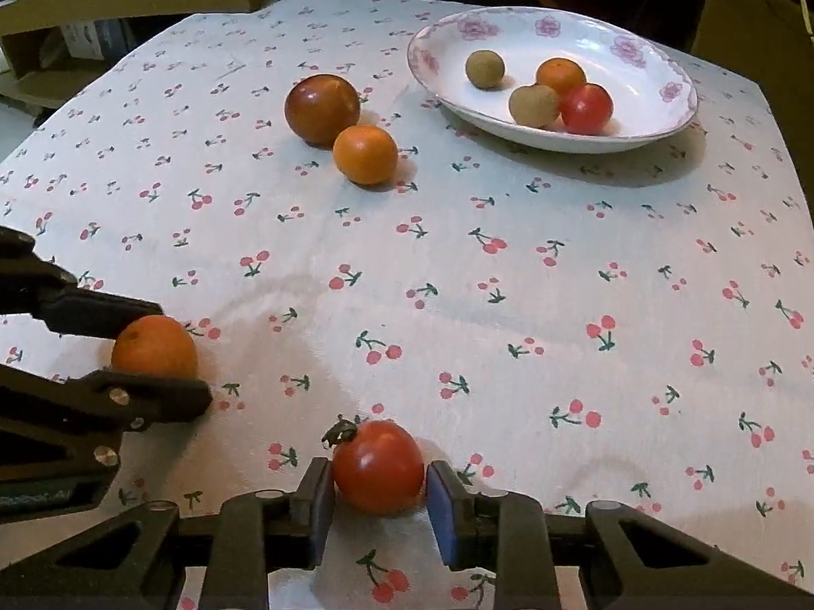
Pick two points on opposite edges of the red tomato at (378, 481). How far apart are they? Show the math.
True size ≈ 2.7 cm
Endpoints: (378, 421), (378, 516)
Size in pixels = 516 − 421 = 95 px
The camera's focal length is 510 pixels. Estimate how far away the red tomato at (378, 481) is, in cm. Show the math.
Depth = focal length × true size / size in pixels = 510 × 2.7 / 95 = 14.5 cm
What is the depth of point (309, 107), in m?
0.258
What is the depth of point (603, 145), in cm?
22.0
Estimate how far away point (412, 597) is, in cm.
14.9
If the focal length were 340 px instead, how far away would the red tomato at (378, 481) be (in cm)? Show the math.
Depth = focal length × true size / size in pixels = 340 × 2.7 / 95 = 9.7 cm
